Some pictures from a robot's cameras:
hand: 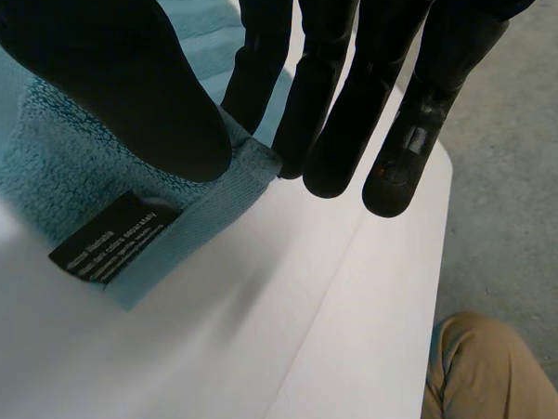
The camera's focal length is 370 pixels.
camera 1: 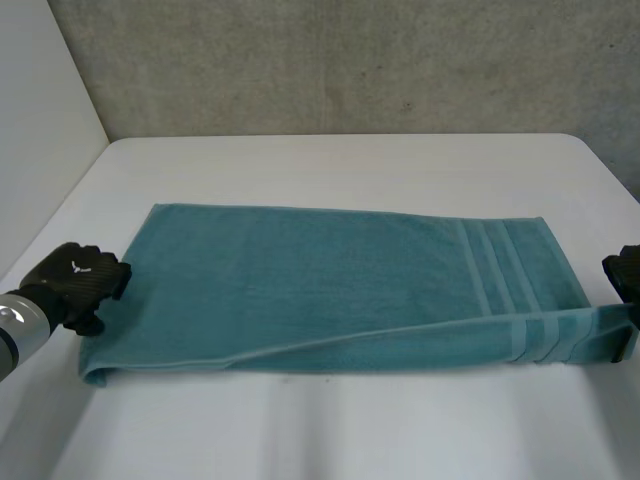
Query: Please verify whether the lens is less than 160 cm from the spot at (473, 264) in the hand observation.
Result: yes
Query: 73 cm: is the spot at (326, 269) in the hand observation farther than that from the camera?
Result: no
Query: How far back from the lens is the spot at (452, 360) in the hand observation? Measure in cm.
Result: 52.7 cm
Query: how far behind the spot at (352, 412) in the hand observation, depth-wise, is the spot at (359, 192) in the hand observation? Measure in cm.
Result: 12.6 cm
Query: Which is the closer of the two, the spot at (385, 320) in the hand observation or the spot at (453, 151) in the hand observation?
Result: the spot at (385, 320) in the hand observation
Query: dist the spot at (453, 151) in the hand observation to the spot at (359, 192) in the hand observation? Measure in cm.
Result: 41.6 cm
